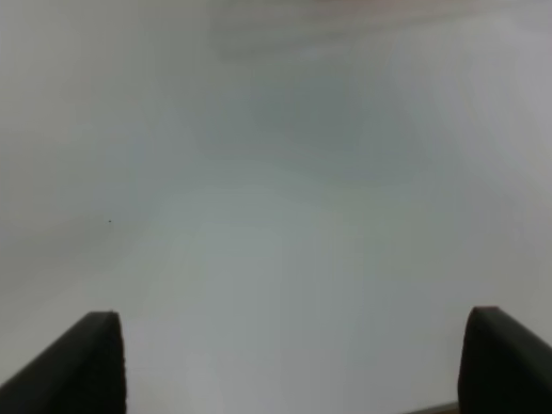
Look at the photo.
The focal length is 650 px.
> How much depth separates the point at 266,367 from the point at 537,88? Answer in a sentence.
From the camera, the point at 537,88 is more distant than the point at 266,367 by 12.7 cm.
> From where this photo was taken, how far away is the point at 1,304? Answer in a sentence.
The estimated depth of the point at 1,304 from the camera is 37.7 cm.
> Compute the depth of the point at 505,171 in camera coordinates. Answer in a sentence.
The point at 505,171 lies at roughly 44.4 cm from the camera.
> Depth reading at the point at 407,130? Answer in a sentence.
The point at 407,130 is at a depth of 46.0 cm.
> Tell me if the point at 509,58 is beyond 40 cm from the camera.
yes
